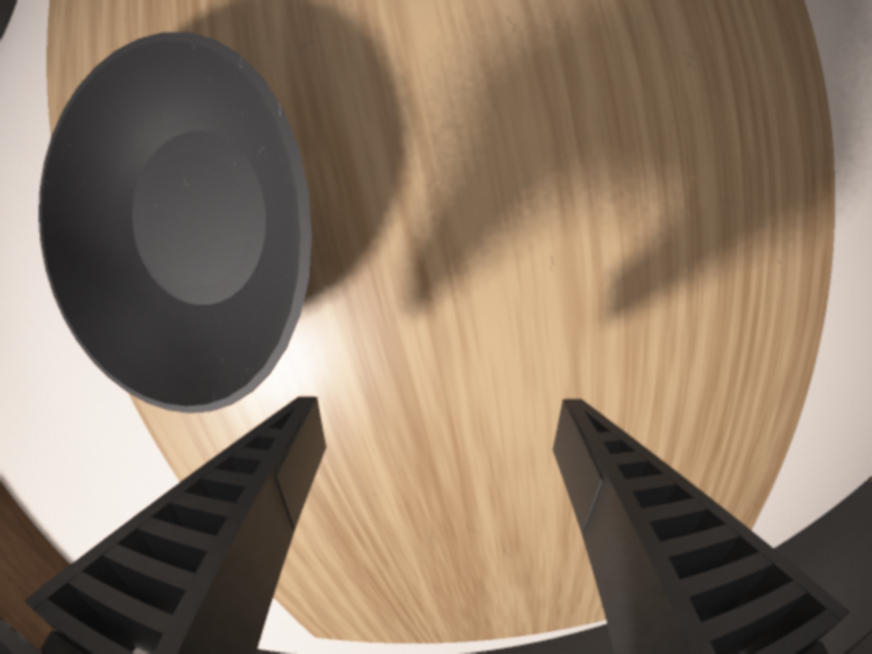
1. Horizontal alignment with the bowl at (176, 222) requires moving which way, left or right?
Left
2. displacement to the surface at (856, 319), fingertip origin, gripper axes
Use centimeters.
24.6cm to the right, 2.1cm up, 3.8cm forward
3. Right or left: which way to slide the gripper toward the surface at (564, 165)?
Right
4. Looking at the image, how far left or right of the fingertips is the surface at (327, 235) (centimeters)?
3.9cm to the left
